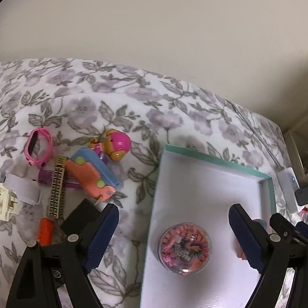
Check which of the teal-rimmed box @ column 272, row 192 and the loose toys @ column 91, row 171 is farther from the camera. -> The teal-rimmed box, it's more distant.
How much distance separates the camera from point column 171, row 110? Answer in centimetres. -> Roughly 31.2 cm from the viewpoint.
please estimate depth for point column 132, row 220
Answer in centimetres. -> The camera is 19.7 cm from point column 132, row 220.
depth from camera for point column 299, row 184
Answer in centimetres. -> Maybe 34.6 cm.
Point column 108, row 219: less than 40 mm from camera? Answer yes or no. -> no
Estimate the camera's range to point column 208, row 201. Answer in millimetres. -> Depth: 231 mm.
